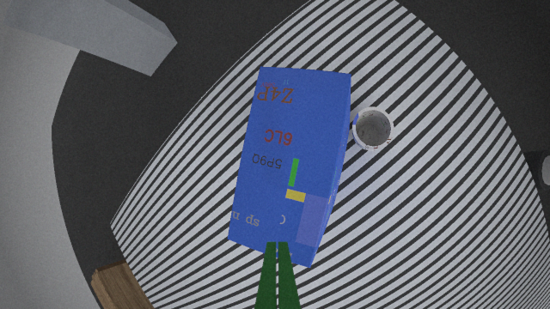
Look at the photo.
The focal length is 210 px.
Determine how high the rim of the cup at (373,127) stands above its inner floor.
80 mm.

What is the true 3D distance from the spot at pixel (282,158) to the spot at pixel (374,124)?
256 mm.

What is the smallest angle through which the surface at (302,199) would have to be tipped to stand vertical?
90°.

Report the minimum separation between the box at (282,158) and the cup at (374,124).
4 mm.

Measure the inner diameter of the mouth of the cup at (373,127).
50 mm.

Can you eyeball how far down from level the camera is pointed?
70°.

